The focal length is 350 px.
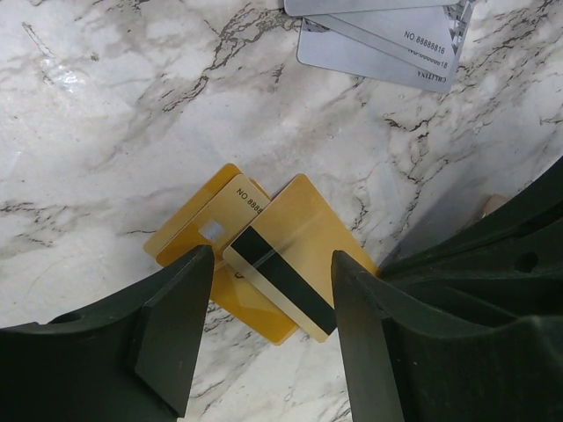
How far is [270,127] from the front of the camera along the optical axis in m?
0.15

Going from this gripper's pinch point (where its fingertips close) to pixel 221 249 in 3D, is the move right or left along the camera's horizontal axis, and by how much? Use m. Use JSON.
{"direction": "left", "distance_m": 0.022}

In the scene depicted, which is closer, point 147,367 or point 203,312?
point 147,367

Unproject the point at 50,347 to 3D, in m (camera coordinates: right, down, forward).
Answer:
(-0.033, 0.019, 0.048)

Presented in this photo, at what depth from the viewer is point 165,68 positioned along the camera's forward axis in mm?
127

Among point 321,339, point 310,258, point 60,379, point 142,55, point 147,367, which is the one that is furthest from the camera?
point 321,339

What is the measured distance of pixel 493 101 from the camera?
0.19m

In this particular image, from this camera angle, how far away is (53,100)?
0.390ft

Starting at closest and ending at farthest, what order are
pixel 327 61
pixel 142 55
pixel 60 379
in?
pixel 60 379
pixel 142 55
pixel 327 61

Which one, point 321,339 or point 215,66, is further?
point 321,339

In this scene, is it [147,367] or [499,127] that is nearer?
[147,367]

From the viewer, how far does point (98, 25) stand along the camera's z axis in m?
0.12

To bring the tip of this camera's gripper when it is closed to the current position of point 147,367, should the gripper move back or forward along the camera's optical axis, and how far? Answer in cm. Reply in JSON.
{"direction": "back", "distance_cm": 6.8}

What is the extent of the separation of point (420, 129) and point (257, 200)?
0.09 metres

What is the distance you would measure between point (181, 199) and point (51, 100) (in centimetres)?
5.7

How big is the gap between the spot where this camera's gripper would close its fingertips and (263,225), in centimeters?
1.9

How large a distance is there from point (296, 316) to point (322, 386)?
0.217 feet

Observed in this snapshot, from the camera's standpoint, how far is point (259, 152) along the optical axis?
0.15m

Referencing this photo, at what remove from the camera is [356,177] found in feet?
0.57

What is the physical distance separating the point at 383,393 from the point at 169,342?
0.06 meters

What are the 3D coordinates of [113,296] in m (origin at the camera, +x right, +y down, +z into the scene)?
(-0.045, 0.022, 0.090)

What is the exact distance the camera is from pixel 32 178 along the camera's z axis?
0.12 m

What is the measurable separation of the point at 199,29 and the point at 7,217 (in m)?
0.10

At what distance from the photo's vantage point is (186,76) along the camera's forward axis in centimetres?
13.1

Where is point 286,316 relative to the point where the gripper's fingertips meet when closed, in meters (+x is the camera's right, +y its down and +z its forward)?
(0.008, 0.036, 0.037)

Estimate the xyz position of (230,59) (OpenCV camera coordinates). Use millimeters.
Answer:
(-21, -61, 134)

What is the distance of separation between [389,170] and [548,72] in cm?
11.3
